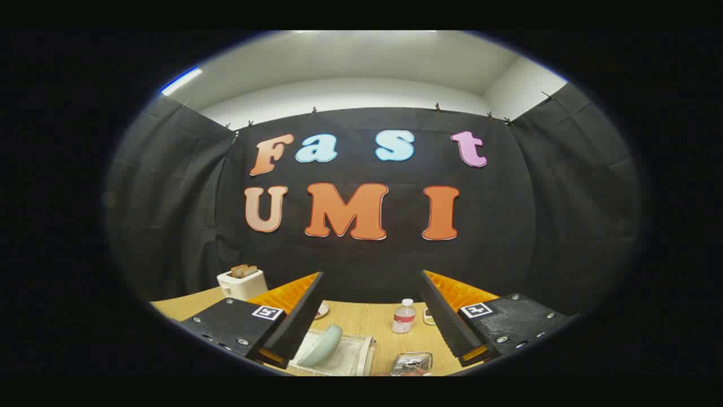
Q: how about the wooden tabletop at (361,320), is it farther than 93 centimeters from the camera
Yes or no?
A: no
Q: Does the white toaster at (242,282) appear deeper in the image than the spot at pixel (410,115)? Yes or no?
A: no
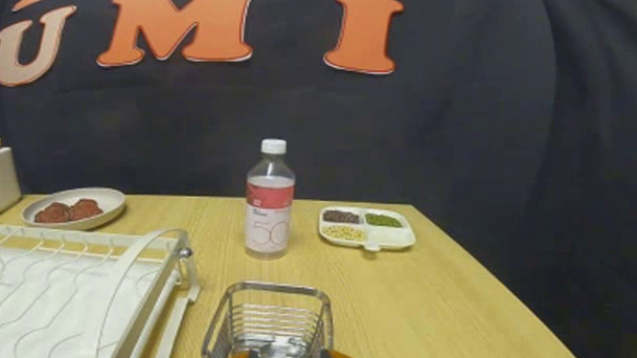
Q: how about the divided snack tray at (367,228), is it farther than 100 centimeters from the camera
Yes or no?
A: no
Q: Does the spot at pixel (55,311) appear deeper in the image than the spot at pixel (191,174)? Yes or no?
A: no
